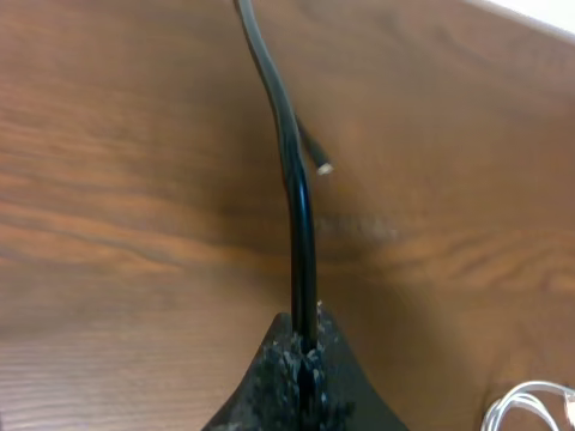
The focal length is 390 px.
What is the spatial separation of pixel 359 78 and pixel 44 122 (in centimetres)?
26.7

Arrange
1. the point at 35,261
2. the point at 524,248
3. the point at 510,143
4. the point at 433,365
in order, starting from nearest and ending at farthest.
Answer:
the point at 35,261 < the point at 433,365 < the point at 524,248 < the point at 510,143

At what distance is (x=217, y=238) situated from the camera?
28.8 cm

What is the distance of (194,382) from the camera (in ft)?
0.850

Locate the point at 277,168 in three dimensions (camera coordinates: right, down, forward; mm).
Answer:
(-8, -39, 318)

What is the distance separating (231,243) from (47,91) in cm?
16.6

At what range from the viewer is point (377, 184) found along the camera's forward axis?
13.76 inches

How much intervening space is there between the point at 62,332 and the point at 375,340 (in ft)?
0.731

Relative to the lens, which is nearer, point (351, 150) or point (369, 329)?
point (369, 329)

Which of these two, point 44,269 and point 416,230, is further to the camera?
point 416,230

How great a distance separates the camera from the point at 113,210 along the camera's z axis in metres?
0.268

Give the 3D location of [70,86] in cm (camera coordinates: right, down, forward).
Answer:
(-15.5, -9.2, 27.8)

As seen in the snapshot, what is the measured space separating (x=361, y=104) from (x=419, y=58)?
105mm

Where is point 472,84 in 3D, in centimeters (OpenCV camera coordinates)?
(20.8, -14.7, 42.9)

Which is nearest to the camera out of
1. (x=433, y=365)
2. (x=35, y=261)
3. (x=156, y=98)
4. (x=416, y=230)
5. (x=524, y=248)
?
(x=35, y=261)

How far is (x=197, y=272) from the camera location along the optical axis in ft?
0.908

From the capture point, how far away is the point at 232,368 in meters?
0.270

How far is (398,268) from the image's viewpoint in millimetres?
336

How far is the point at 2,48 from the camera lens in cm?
26.8

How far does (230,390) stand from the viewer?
26.6 centimetres

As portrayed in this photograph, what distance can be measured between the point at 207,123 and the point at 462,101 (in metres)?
0.281

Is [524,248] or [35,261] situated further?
[524,248]

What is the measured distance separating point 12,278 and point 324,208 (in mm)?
220
